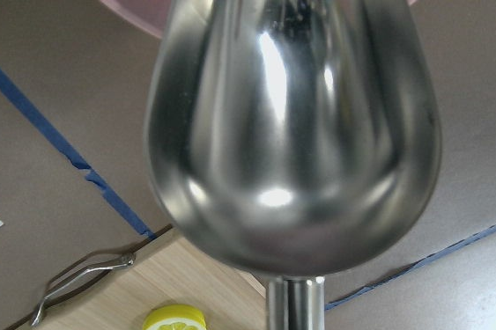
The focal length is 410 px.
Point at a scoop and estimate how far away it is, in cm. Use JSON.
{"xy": [293, 125], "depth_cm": 10.5}
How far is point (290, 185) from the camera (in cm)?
10.8
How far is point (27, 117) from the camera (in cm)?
27.0
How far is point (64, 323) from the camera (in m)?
0.362
